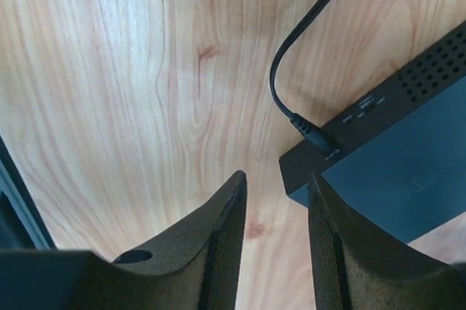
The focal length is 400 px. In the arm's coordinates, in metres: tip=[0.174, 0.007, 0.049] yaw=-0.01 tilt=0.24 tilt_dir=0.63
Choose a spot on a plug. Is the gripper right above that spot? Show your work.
Plug: at (310, 133)
Where the gripper would land: (258, 111)
Offset right in the picture ~ 0.020 m
Offset up in the picture ~ -0.002 m
Picture right, in the arm's axes = (cos(yaw), sin(yaw)) = (cos(-0.01), sin(-0.01)) = (1.000, -0.010)
Picture up, in the arm's axes = (-sin(yaw), cos(yaw)) = (0.010, 1.000)
Move = offset right * picture right + offset up * picture up = 0.020 * (1.000, -0.010) + (-0.002) * (0.010, 1.000) = (0.020, -0.002) m
Goal = tip + move = (0.174, 0.007) + (0.020, -0.002) = (0.194, 0.005) m
Distance to move = sqrt(0.020**2 + (-0.002)**2) = 0.02010 m
Lined up (within 0.02 m)? 0.02010 >= 0.02, so no
